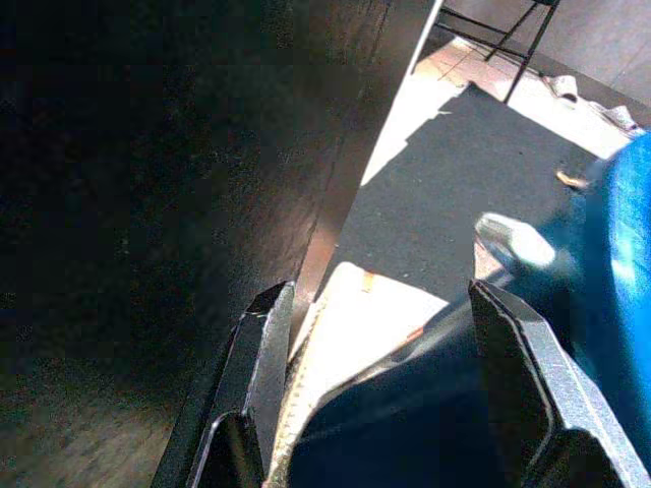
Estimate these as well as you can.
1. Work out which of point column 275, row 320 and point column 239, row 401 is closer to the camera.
Point column 239, row 401.
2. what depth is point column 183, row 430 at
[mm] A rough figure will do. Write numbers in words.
Sixty-nine millimetres.
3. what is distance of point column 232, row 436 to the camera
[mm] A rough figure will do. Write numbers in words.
Seventy millimetres.
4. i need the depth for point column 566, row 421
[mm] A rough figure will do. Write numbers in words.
Sixty-eight millimetres.
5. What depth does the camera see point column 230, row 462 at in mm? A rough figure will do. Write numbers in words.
Seventy-three millimetres.
